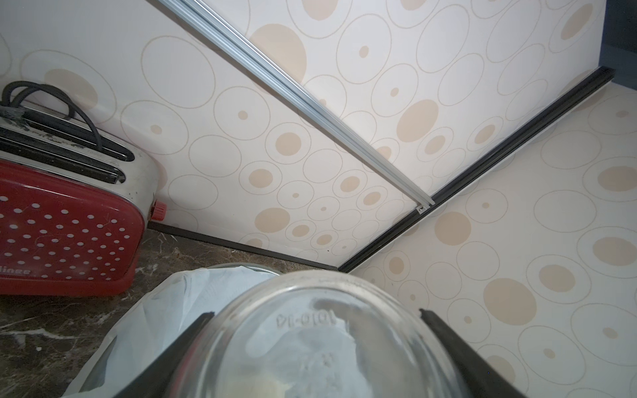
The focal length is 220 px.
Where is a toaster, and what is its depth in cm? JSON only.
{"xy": [78, 185], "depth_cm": 28.2}
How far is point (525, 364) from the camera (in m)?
0.523
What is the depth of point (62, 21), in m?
0.290
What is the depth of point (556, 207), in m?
0.566
